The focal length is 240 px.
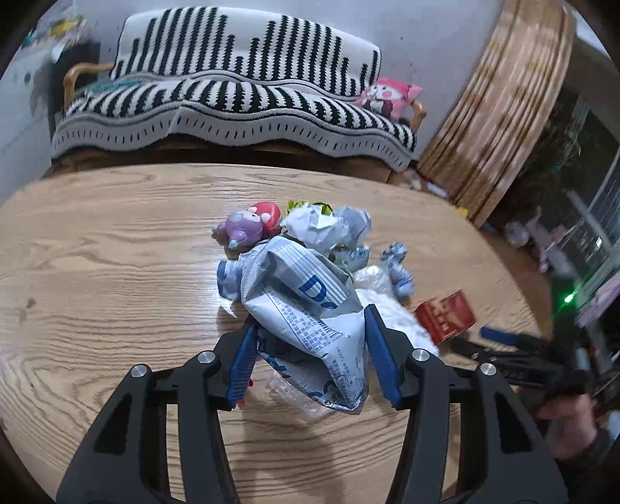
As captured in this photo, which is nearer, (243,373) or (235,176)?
(243,373)

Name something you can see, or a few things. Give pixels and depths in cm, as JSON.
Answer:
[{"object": "crumpled white-and-blue wrapper", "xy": [310, 306], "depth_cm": 10.2}]

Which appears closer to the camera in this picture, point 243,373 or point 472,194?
point 243,373

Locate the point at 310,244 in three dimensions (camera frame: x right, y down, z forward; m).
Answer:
(0.000, -0.007, 0.225)

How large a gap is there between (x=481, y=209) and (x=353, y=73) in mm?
1490

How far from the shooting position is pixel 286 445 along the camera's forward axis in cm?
14.2

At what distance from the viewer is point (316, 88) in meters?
1.103

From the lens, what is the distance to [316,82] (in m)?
1.094

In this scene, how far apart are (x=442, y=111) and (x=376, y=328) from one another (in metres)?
2.382

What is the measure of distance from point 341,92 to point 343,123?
53.3 centimetres

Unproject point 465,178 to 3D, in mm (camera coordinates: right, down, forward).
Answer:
(1380, -651, 1727)

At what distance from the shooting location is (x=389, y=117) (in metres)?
0.992

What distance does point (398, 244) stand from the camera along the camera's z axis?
313 millimetres

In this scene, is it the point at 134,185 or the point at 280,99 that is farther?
the point at 280,99

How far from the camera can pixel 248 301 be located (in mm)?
97

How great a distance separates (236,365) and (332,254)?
193mm

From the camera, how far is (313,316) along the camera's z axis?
10.0 cm

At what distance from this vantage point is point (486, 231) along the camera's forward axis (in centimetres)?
174.0
